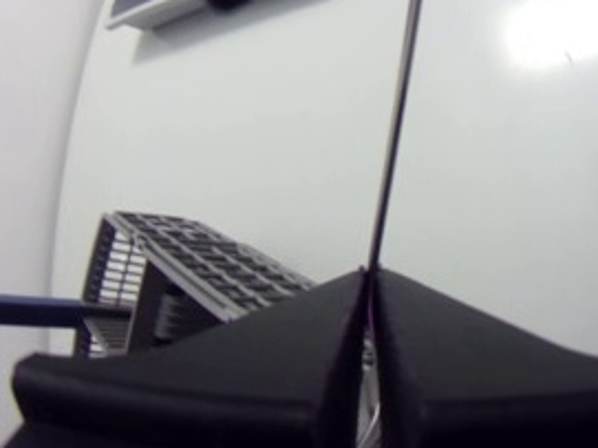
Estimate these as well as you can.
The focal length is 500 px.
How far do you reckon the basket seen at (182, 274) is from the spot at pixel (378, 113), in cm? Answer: 16.2
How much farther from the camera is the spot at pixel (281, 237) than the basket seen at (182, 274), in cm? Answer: 12.4
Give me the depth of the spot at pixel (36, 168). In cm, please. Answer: 72.2
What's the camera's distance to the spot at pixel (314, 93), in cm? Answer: 35.6
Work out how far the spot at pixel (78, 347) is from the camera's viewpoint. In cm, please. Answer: 32.5
